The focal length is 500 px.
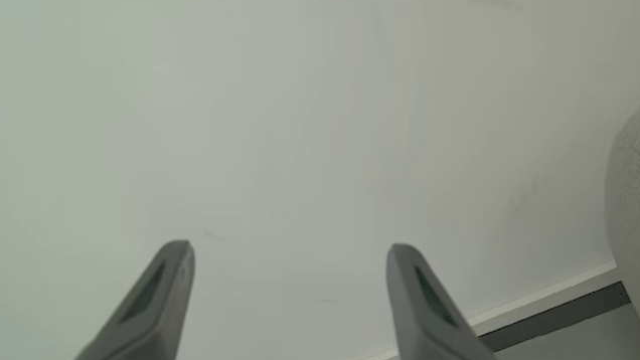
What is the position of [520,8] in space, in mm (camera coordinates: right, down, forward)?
(198, -171, 513)

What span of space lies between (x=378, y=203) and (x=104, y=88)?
1.177 ft

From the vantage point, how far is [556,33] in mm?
521

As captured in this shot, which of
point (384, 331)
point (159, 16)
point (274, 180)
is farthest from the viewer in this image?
point (384, 331)

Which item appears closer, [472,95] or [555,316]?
[472,95]

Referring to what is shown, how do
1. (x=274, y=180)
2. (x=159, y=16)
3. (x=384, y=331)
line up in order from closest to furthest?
(x=159, y=16) → (x=274, y=180) → (x=384, y=331)

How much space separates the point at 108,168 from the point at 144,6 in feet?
0.69

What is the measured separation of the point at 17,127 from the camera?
1.970 ft

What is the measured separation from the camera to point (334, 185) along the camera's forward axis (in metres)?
0.61

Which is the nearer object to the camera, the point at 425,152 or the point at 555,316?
the point at 425,152

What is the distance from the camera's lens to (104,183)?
62.7cm

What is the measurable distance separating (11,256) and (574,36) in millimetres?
785

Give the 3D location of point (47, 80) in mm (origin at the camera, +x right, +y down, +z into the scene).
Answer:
(-327, -118, 573)

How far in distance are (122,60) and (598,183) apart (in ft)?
1.88

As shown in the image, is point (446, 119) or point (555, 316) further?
point (555, 316)

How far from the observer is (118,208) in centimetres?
64.4

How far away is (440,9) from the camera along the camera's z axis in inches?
20.36

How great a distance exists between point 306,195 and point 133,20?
280 millimetres

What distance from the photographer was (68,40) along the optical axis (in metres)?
0.55

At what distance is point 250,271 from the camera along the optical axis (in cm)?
67.7

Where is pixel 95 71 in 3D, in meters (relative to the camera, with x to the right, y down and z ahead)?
(-0.264, -0.126, 0.564)

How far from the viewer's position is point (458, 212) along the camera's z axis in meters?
0.62

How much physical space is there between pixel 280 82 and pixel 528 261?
1.298ft
